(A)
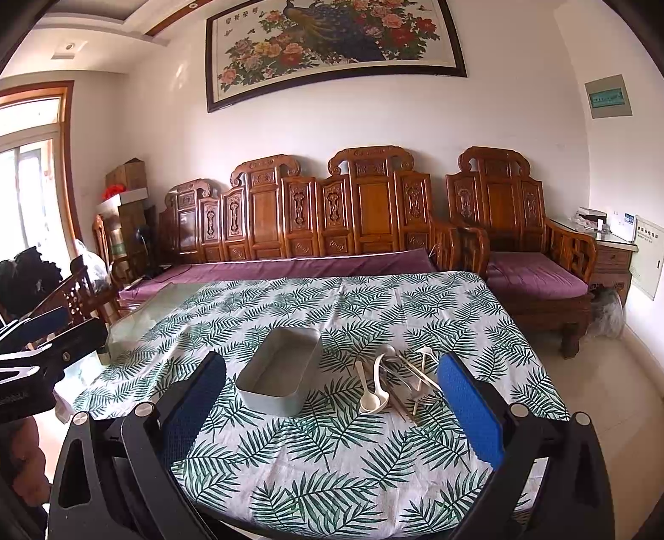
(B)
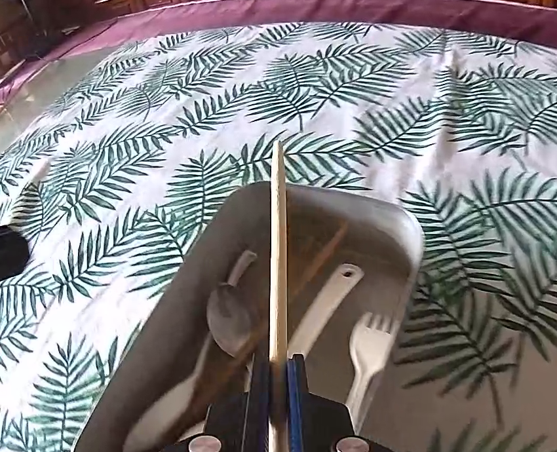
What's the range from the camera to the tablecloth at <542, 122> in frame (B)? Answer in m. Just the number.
0.328
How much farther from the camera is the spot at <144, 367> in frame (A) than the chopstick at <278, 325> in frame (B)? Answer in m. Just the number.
0.406
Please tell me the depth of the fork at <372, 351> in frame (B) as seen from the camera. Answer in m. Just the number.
0.199
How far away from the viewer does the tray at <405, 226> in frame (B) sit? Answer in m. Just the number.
0.216
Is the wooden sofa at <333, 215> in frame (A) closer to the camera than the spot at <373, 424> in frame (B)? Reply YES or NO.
NO
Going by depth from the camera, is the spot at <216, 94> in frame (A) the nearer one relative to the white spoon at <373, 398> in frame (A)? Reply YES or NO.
NO
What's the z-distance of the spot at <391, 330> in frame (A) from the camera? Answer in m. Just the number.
0.621
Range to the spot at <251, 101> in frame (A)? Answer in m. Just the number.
1.497
